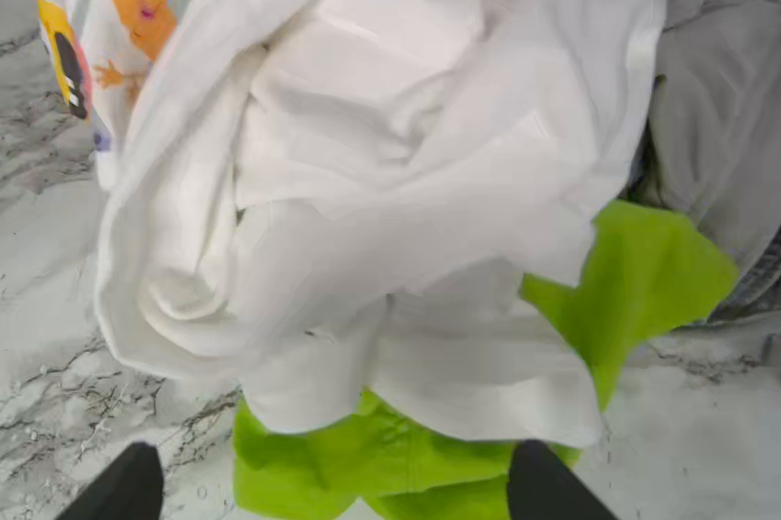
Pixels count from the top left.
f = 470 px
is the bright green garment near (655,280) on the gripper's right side yes
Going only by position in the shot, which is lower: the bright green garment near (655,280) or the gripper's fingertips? the gripper's fingertips
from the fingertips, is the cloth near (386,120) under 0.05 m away no
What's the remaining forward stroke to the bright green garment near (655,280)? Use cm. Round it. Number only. 11
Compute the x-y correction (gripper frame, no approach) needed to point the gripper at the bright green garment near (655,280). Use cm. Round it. right by 14 and down by 3
